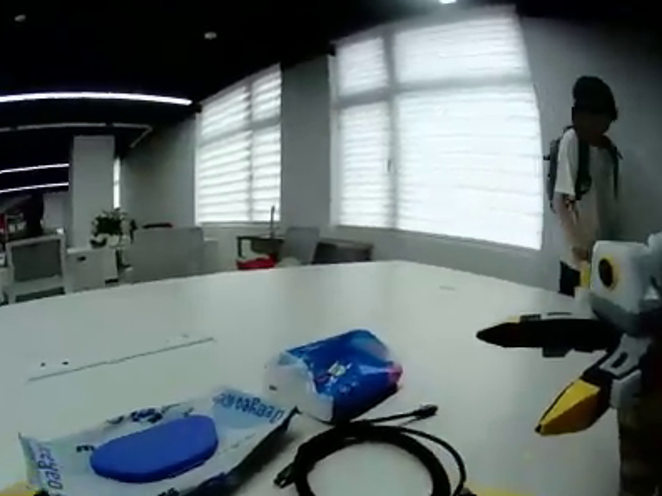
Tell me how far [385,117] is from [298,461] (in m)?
2.77

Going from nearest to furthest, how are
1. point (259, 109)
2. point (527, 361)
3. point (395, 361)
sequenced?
point (395, 361)
point (527, 361)
point (259, 109)

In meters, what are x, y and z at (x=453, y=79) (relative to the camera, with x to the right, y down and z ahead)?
(0.915, -1.241, 2.239)

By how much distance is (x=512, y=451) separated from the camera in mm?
261

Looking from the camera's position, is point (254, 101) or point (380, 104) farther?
point (254, 101)

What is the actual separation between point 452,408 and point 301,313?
412mm

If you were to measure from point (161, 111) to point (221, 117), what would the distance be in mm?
1385

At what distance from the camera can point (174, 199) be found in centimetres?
514.1

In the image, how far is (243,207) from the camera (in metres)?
4.05

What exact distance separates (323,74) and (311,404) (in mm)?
3299

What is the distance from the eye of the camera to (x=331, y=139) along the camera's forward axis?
9.930ft

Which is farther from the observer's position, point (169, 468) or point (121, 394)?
point (121, 394)

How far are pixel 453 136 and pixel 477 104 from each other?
0.30 metres

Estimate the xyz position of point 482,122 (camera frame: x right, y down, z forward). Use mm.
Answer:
(1029, -878, 2127)

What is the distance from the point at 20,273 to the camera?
5.633 feet

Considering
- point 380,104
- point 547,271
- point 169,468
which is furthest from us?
point 380,104

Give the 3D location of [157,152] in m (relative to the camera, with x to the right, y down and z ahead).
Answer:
(-2.865, -1.797, 5.513)

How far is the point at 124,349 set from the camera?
1.419ft

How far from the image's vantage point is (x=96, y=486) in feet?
0.50

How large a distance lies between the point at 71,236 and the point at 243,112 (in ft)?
11.45

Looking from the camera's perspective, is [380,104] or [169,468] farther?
[380,104]

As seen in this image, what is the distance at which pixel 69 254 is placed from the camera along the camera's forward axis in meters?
2.35

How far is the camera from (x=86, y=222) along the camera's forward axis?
4.86 meters
